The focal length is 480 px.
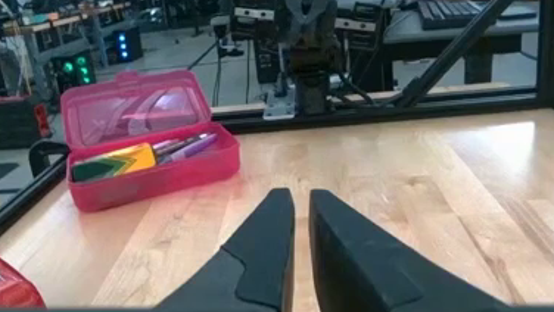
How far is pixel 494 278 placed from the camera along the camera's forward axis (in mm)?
374

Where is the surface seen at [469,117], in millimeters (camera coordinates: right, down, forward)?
(287, -59, 723)

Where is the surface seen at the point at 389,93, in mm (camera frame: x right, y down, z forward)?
(200, -112, 854)

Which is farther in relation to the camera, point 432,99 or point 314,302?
point 432,99

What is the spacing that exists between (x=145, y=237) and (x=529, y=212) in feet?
1.226

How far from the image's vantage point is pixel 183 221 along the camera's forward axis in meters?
0.514

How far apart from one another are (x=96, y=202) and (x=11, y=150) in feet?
11.310

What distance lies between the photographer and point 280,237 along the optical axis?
0.264ft

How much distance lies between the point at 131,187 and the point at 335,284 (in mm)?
512

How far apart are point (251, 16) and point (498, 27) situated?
708mm

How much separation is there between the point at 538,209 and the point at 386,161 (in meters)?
0.186

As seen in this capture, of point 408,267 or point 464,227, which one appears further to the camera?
point 464,227

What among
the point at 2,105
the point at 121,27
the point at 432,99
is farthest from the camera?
the point at 121,27

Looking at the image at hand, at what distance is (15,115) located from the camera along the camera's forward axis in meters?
3.420

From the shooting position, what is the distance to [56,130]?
3.776m

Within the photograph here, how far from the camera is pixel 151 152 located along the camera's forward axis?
603 millimetres

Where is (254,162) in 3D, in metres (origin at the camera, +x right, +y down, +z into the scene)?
(-0.032, 0.008, 0.646)

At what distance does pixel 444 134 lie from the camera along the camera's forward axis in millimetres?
664

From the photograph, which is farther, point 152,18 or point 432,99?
point 152,18

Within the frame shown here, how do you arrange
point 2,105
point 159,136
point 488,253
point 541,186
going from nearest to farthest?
1. point 488,253
2. point 541,186
3. point 159,136
4. point 2,105

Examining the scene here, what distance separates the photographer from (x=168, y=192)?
584 mm

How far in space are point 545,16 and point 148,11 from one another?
4.596 metres

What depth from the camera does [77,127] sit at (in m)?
0.680
